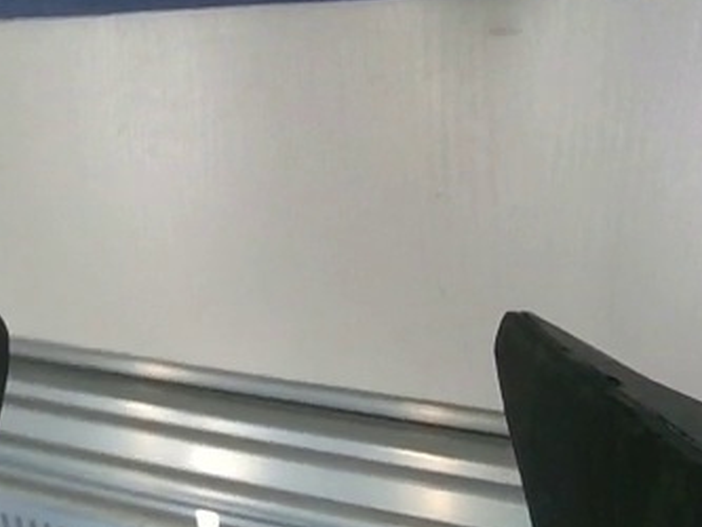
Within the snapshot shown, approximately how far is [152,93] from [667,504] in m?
0.316

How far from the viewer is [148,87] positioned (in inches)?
14.37

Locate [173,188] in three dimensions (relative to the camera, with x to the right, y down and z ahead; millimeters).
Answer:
(-84, -36, 385)

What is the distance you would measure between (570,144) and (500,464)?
158 millimetres

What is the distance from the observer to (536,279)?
0.356 m

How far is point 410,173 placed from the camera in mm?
350

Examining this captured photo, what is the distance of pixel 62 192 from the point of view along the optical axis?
1.325 ft

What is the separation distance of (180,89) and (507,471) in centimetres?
23.2

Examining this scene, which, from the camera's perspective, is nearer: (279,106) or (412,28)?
(412,28)

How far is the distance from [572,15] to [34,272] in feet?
0.972

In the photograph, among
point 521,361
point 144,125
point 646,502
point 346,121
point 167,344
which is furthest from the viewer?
point 167,344

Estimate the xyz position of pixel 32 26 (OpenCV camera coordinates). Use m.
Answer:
(-0.148, -0.111, 0.367)

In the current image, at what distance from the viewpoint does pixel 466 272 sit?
364 mm

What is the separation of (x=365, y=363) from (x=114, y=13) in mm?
197

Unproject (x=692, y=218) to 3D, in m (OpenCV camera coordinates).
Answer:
(0.130, -0.018, 0.328)

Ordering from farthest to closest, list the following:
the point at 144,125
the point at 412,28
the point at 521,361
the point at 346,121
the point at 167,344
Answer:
the point at 167,344 → the point at 144,125 → the point at 346,121 → the point at 412,28 → the point at 521,361

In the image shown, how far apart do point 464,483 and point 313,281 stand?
125mm

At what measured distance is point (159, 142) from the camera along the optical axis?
1.233 feet

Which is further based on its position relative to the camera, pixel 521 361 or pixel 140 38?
pixel 140 38

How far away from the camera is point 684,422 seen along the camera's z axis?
3.88 inches

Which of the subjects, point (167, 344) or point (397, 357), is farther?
point (167, 344)

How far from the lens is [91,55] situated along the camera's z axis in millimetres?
366

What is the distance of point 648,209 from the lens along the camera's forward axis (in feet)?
1.085
